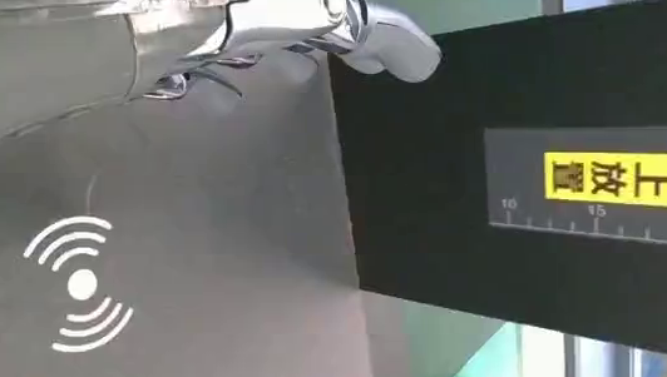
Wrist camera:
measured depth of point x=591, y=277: 22.5 centimeters
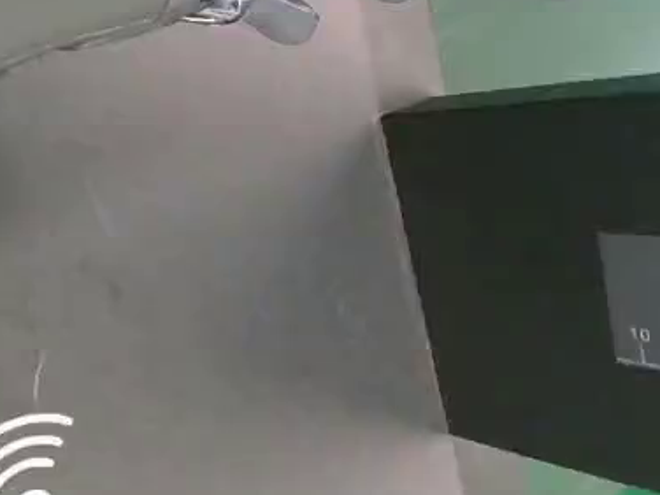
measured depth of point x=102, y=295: 21.7 centimeters
